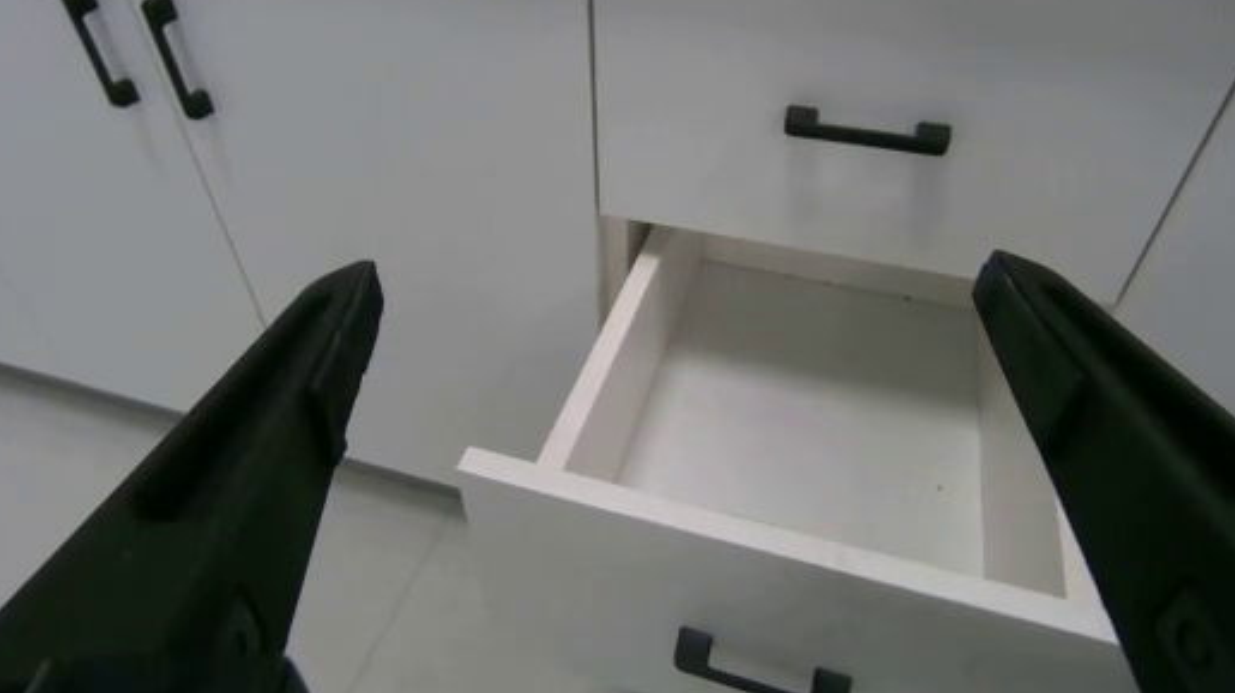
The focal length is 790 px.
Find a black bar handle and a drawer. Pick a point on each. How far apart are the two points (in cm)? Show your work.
Black bar handle: at (696, 643), depth: about 45.6 cm
Drawer: at (1070, 61), depth: about 45.1 cm
Difference in the image plane: about 39.9 cm
Depth difference = 45.6 - 45.1 = 0.5 cm
Straight-line distance = sqrt(difference in the image plane^2 + depth difference^2) = sqrt(39.9^2 + 0.5^2) = 39.9 cm
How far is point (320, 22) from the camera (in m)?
0.57
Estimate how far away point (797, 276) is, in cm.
80.1
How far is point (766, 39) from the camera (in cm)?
49.1
